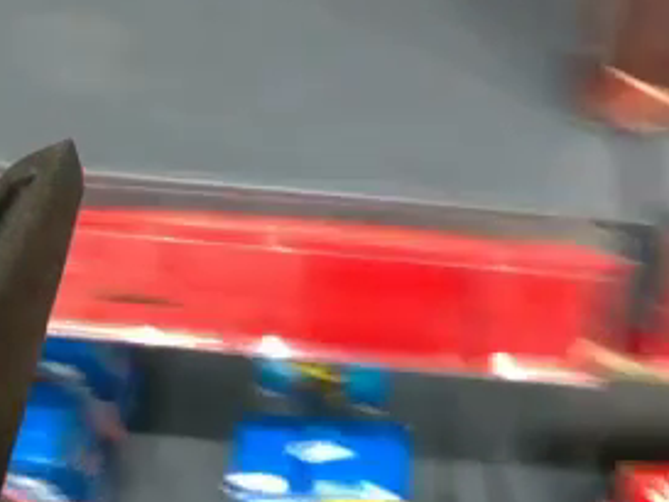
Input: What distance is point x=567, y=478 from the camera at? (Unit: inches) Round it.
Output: about 23 inches
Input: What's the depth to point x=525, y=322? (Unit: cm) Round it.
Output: about 21 centimeters
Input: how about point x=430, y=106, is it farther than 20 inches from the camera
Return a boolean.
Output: false
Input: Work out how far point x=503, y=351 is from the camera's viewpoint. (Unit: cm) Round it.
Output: about 22 centimeters
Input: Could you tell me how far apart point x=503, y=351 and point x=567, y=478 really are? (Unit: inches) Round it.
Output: about 16 inches
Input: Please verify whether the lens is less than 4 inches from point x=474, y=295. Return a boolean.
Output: false
